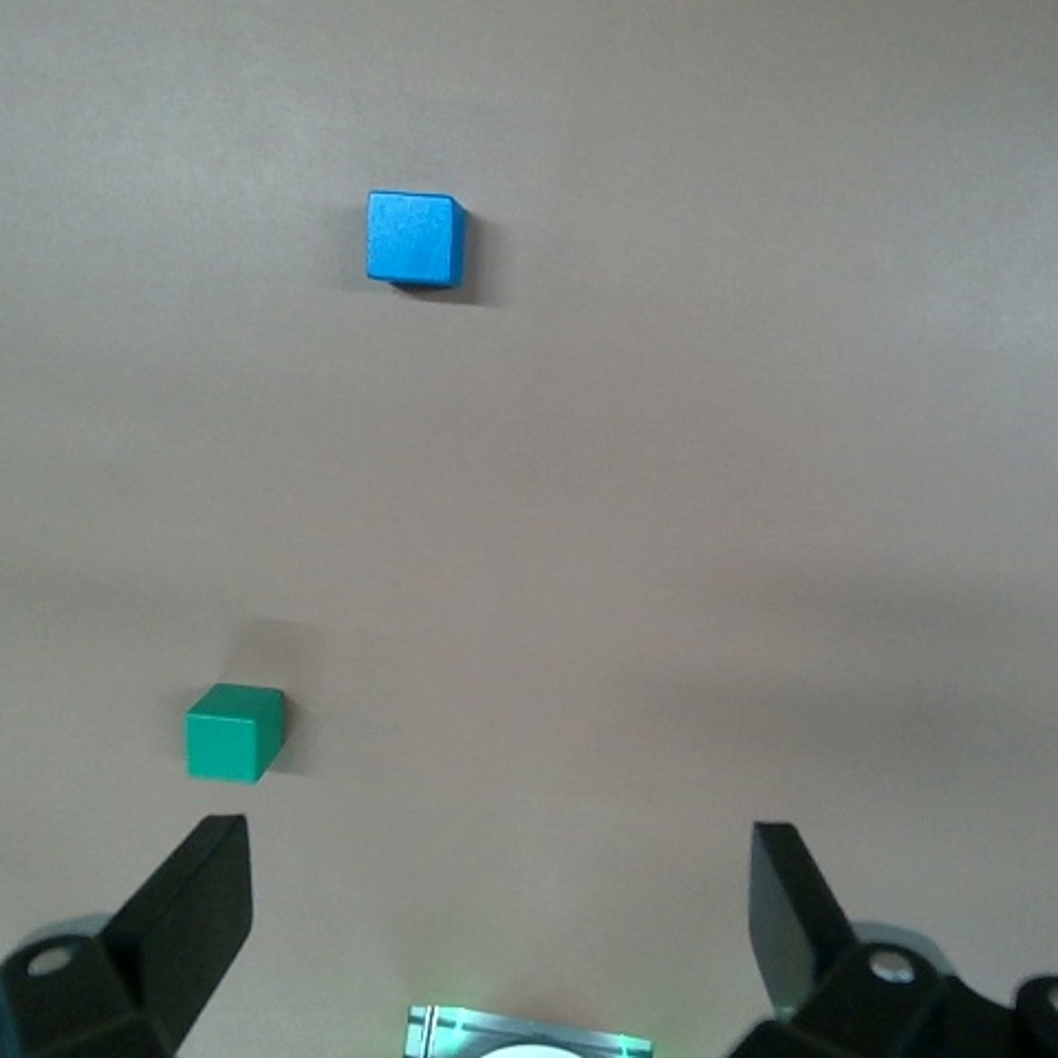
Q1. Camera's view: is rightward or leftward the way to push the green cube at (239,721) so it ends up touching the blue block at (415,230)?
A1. rightward

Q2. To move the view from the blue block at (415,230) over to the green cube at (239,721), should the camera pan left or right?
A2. left

